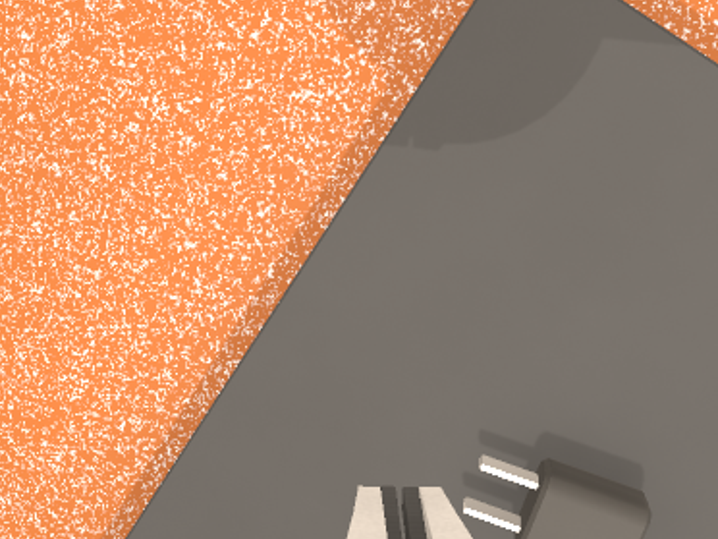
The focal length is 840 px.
The plug near (572, 518) from the box near (576, 331), distance? Answer in centimeters. Number only.
4.6
Which is the far one, the spot at (107, 163) or the box near (576, 331)?
spot at (107, 163)
Tell me the distance between the camera and the plug near (572, 518). Answer in centimeters. Number only.
20.4
camera distance: the spot at (20, 178) less than the spot at (527, 333)?
nope
Are the camera and the spot at (12, 240) separated by more than 10 centimetres?
yep
Can you tell how much farther the camera is from the spot at (261, 2) than from the spot at (713, 85)? Answer in centimeters. Number only.
3.7
Is the gap between the camera and the spot at (649, 234) smaller than 30 centimetres?
yep
